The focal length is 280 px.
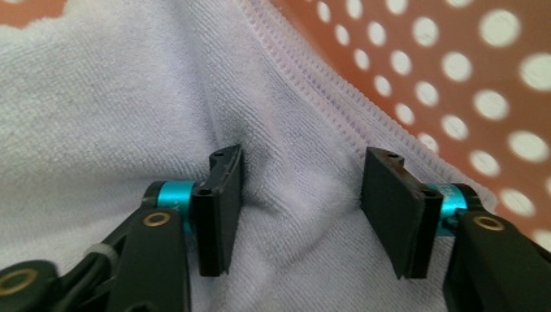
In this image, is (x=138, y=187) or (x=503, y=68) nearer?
(x=503, y=68)

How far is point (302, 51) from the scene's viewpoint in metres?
0.129

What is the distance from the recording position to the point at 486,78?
3.36 inches

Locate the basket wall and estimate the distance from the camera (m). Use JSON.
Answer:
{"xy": [456, 85], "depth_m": 0.095}

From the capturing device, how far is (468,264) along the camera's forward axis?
6.2 cm

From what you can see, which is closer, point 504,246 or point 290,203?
point 504,246

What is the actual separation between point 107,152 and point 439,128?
12.1 cm

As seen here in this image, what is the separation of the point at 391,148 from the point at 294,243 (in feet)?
0.173

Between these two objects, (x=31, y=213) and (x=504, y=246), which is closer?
(x=504, y=246)

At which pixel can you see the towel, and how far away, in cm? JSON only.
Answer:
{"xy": [131, 98], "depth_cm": 10.2}

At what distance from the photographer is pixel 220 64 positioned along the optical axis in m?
0.097

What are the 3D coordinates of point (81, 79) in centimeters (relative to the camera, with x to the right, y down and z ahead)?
(-6.7, -2.6, 9.6)

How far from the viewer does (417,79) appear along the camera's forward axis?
107 mm

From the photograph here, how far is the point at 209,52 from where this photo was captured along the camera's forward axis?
0.097m

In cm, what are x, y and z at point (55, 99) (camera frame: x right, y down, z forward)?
(-7.3, -1.8, 9.3)

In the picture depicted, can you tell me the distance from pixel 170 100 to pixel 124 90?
1.6 centimetres

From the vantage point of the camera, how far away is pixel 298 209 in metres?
0.096

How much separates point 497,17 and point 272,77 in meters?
0.072

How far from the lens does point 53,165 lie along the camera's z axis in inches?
3.52
